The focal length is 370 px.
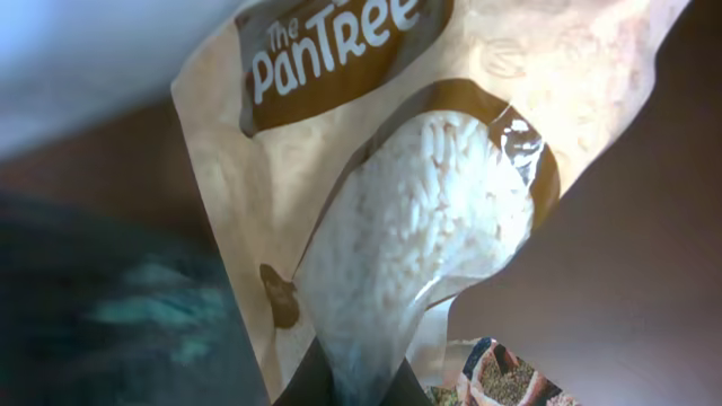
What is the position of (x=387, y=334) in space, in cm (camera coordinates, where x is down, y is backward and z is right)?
(2.7, -7.4, 0.6)

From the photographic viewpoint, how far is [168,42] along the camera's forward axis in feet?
1.292

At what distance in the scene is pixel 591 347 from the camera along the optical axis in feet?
1.092

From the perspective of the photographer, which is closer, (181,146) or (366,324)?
(366,324)

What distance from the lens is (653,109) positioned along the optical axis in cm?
34.9

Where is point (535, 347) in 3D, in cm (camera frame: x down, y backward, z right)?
(13.7, -34.1, 16.7)

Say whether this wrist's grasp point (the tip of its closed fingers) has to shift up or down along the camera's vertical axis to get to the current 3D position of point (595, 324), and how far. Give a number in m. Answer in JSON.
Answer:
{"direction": "down", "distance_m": 0.078}

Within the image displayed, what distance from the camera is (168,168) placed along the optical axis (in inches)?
17.25

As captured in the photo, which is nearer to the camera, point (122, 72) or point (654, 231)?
point (654, 231)

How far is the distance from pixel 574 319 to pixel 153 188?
18.70 inches

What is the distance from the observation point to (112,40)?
0.371m

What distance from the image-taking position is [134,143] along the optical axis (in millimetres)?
452

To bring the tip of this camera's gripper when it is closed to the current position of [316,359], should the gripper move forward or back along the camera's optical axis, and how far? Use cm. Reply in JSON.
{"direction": "back", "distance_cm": 2.4}

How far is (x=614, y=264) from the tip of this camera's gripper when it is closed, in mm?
342

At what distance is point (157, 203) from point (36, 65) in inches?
7.10

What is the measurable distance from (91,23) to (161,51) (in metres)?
0.068

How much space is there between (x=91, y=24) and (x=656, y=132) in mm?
550

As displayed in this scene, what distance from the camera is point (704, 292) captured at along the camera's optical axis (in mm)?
323

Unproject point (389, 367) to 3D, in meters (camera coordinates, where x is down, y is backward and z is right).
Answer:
(0.031, -0.068, 0.006)

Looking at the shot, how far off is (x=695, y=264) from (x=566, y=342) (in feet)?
0.436

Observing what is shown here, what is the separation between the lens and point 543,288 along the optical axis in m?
0.347

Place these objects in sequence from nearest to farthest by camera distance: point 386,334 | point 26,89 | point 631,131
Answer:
point 386,334 → point 631,131 → point 26,89

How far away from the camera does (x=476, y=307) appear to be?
0.355 meters

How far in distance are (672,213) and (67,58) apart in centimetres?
61.7

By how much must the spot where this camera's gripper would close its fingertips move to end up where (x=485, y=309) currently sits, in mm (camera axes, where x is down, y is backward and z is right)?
(70, -259, 124)

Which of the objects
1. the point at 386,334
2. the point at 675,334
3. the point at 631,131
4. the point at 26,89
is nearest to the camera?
the point at 386,334
